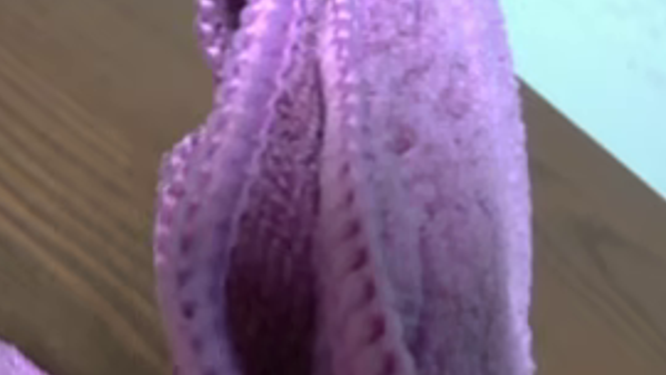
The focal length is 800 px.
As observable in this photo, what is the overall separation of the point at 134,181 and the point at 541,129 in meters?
0.300

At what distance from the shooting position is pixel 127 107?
36.8 cm

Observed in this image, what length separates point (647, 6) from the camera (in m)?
0.526

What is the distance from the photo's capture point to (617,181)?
0.549 meters

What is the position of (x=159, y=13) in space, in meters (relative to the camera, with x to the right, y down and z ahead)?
(-0.087, -0.087, 0.418)

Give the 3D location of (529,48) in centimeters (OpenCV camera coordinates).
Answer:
(13.9, -9.7, 56.6)

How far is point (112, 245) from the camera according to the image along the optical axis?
0.320 m

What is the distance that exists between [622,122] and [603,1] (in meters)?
0.087

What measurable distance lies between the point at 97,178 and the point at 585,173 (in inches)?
13.03

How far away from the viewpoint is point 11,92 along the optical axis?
13.47 inches

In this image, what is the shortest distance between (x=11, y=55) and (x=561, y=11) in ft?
1.167

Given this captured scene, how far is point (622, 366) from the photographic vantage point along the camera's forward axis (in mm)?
429

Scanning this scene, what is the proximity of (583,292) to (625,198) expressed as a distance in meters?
0.115

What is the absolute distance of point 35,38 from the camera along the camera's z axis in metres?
0.367

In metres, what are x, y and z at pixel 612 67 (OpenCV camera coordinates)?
(0.194, -0.082, 0.551)

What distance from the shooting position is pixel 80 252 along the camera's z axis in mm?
310

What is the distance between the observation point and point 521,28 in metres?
0.562

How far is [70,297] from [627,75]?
1.340 feet
